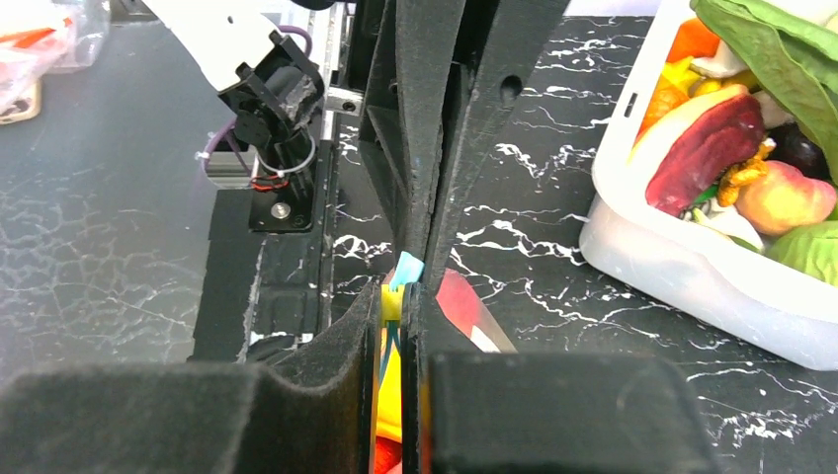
The left/right gap between the gripper fingers and the white tub at (763,301) measures 27.0 centimeters right.
The approach depth from the fingertips to the white tub at (763,301) is about 8.3 centimeters.
